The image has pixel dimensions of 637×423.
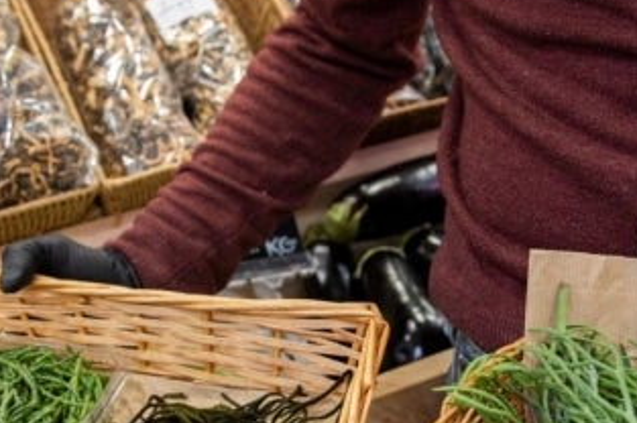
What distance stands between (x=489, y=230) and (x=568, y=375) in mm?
253

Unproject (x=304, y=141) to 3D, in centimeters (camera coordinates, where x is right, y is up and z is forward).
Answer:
(-2, 8, 116)

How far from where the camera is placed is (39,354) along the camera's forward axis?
113 cm

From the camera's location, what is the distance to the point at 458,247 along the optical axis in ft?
3.61

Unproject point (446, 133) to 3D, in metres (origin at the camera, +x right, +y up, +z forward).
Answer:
(0.13, 0.08, 1.12)

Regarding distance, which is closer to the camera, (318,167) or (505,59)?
(505,59)

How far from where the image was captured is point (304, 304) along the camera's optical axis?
108cm

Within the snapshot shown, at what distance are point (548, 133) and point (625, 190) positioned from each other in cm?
9

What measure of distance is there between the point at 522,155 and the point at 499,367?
0.24 metres

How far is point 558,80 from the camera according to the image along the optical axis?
3.14ft

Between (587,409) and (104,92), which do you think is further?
(104,92)

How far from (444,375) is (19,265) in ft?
1.67

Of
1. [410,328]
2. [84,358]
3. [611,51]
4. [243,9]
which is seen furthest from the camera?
[243,9]

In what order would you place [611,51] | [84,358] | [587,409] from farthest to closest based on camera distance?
[84,358] > [611,51] > [587,409]

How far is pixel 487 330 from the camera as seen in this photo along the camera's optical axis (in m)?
1.05

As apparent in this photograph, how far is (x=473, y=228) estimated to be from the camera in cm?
105

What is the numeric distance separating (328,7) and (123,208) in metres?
0.65

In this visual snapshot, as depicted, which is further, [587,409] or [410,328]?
[410,328]

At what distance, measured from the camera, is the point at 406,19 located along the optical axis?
1131mm

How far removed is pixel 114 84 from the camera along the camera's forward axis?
1.79m

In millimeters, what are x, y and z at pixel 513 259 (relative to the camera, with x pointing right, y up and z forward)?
(187, -46, 1011)

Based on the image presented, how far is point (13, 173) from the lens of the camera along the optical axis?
61.0 inches

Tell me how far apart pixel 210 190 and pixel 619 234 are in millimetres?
434
